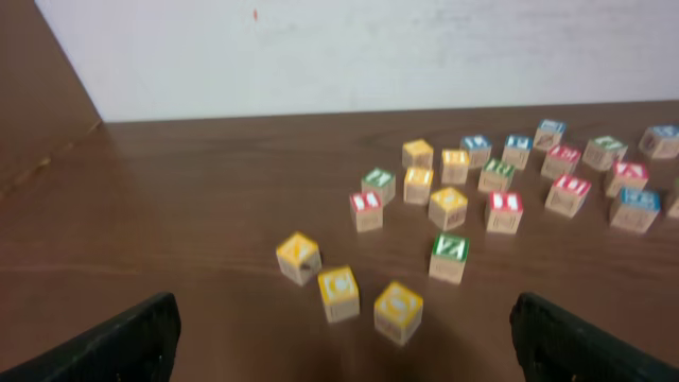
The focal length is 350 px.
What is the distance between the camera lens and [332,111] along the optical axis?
2.016 feet

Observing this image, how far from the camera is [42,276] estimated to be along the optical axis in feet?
1.196

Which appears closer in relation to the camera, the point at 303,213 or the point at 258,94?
the point at 303,213

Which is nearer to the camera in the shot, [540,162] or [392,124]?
[540,162]

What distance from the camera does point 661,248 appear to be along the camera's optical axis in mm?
329

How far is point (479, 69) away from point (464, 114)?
72mm

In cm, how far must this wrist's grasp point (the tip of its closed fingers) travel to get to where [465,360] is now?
21.6

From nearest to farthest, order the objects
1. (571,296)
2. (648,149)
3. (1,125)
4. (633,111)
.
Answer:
(571,296)
(648,149)
(1,125)
(633,111)

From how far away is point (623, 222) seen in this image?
13.68 inches

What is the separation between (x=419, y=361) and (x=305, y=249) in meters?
0.135

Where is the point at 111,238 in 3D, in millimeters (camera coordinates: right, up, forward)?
(-272, -55, 404)

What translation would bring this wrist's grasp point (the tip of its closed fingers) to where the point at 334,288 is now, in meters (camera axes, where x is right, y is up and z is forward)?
(-0.005, -0.047, 0.194)

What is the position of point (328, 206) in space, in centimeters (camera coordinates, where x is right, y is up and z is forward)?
(-1.6, -1.8, 41.7)

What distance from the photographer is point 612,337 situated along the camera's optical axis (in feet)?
0.224

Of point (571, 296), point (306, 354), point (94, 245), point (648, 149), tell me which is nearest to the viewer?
point (306, 354)

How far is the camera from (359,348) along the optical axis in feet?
0.910

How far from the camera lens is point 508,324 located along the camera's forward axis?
0.930 feet

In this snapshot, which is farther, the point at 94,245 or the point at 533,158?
the point at 533,158

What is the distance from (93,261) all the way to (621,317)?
51.2cm

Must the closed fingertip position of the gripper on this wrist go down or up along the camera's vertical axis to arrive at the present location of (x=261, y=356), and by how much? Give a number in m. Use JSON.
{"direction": "down", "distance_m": 0.100}

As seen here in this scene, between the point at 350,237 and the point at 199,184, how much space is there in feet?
0.775

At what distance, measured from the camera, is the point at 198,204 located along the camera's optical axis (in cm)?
44.1

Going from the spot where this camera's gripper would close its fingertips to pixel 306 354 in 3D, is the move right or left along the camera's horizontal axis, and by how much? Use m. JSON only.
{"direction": "left", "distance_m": 0.028}

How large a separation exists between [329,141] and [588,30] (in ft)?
1.355

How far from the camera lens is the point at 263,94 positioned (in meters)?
0.605

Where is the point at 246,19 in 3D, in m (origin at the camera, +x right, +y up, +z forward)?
(-0.147, 0.265, 0.529)

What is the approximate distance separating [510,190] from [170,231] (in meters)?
0.407
